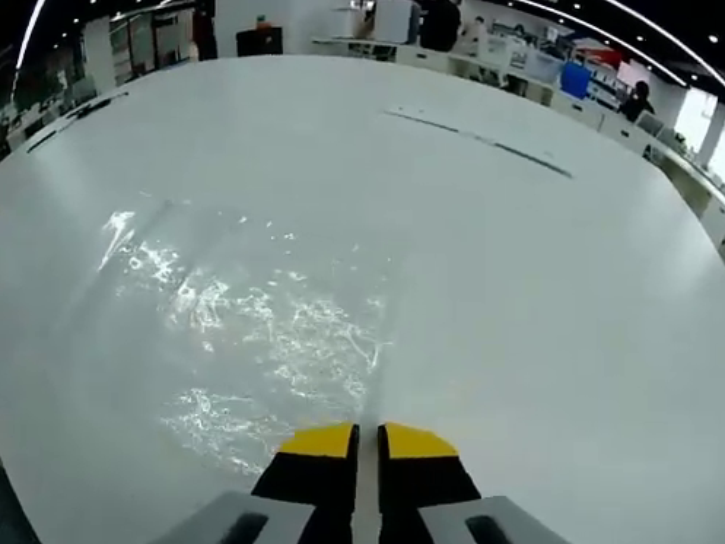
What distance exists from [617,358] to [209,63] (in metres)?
1.601

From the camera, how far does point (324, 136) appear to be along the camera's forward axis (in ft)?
1.159

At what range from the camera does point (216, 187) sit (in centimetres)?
26.2

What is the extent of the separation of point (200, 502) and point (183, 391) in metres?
0.058

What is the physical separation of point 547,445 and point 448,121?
46.1cm

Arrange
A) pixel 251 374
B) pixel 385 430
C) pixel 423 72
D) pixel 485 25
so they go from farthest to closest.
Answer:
pixel 485 25 → pixel 423 72 → pixel 251 374 → pixel 385 430

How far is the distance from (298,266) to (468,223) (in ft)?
0.467

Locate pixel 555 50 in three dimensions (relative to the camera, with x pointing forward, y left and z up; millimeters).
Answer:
(3794, -3541, 4141)

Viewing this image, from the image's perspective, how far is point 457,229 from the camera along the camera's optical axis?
0.237m

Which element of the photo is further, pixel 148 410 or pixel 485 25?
pixel 485 25

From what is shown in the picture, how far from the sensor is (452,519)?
49 millimetres

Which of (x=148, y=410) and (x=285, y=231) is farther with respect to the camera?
(x=285, y=231)

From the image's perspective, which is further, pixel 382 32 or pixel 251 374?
pixel 382 32

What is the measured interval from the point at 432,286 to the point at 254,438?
13.5 cm

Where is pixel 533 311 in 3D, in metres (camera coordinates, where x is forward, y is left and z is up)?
(0.182, -0.113, -0.026)

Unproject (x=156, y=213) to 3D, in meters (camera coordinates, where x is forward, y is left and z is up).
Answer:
(0.231, 0.185, 0.053)

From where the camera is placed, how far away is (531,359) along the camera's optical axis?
15.7 cm

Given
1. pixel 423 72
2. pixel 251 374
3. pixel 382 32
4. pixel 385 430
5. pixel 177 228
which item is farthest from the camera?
pixel 382 32

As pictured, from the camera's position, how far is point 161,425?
11.5 cm

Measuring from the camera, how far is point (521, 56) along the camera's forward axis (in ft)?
6.236

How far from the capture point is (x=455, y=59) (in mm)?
2076

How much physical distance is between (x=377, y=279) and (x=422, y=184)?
133 mm

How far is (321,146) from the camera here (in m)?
0.329
